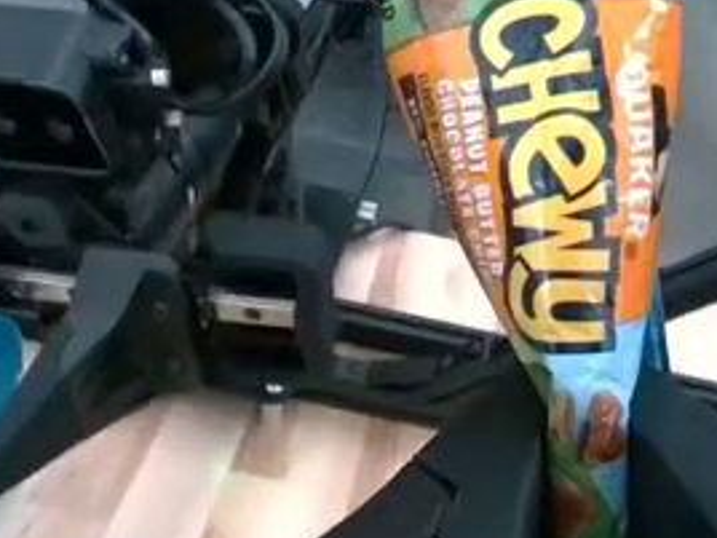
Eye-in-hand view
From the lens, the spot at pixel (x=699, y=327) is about 61.9 cm away.
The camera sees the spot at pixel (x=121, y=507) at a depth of 46.3 cm.
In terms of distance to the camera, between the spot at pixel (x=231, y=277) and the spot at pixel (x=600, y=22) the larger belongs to the spot at pixel (x=231, y=277).
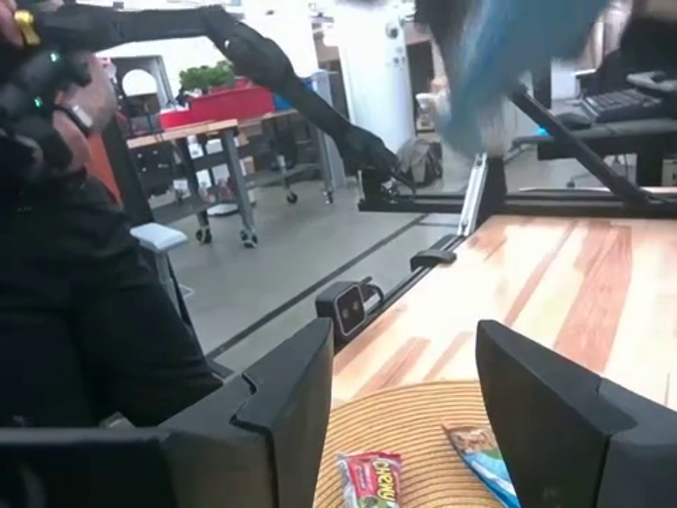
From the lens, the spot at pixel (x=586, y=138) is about 110.1 cm away.
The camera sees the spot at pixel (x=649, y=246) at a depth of 56.5 cm.
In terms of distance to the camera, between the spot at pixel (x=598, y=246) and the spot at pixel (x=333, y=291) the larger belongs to the spot at pixel (x=598, y=246).
